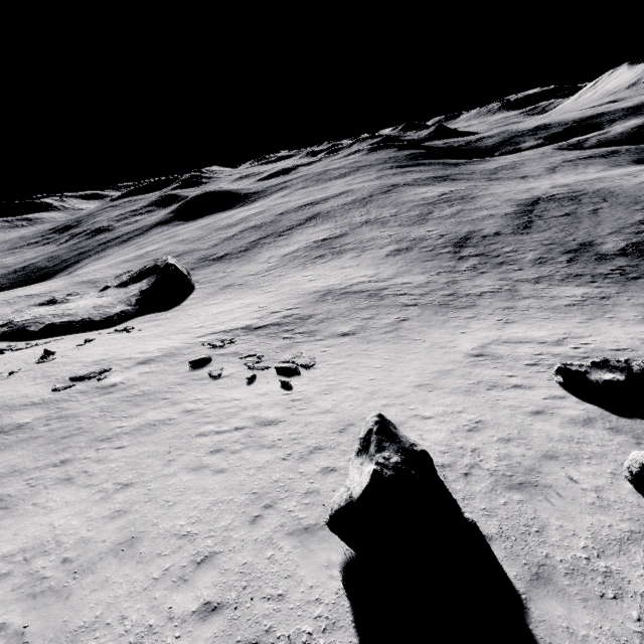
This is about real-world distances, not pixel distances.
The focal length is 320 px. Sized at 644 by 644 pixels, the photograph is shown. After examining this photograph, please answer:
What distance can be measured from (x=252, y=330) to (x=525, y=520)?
19882 mm

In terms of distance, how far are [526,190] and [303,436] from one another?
200 ft

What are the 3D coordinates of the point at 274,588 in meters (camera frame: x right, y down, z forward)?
(-0.99, 5.50, 6.65)

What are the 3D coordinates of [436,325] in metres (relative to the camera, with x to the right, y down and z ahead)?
(7.56, 0.23, 21.31)

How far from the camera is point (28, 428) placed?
1353 centimetres

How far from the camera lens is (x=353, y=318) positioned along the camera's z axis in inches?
942

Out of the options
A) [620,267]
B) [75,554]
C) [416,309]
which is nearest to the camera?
[75,554]

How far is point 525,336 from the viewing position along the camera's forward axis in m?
18.9

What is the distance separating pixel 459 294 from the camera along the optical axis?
2644cm

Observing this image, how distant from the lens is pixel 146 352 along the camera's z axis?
21828mm

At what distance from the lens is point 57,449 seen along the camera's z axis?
11883 mm

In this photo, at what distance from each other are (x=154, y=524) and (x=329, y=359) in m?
11.2

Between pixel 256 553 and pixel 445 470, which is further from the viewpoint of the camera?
pixel 445 470

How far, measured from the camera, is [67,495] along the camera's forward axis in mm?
9625

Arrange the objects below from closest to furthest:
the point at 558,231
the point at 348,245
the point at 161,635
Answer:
the point at 161,635, the point at 558,231, the point at 348,245

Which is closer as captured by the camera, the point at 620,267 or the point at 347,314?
the point at 347,314

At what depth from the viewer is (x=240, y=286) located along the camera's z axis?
44.0 m

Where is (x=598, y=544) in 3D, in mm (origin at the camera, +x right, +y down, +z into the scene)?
(6025, 4862, 7023)

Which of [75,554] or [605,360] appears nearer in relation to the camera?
[75,554]

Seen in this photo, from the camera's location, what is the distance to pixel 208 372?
17.2m

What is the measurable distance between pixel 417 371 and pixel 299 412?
6.35 meters

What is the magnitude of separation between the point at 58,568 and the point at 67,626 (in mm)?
1609

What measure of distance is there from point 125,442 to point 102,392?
586 centimetres
